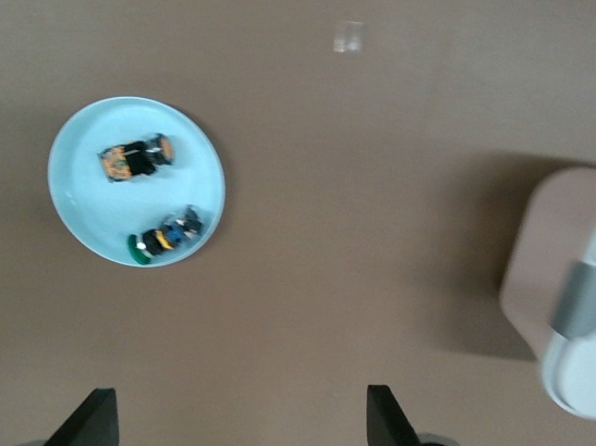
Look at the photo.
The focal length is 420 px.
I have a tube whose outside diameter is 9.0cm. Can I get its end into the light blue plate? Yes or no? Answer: yes
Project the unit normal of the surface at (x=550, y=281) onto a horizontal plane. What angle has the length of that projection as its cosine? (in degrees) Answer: 15 deg
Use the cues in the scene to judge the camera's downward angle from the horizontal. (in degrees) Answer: 72 deg
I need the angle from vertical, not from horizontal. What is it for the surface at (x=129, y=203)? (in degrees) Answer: 89 deg
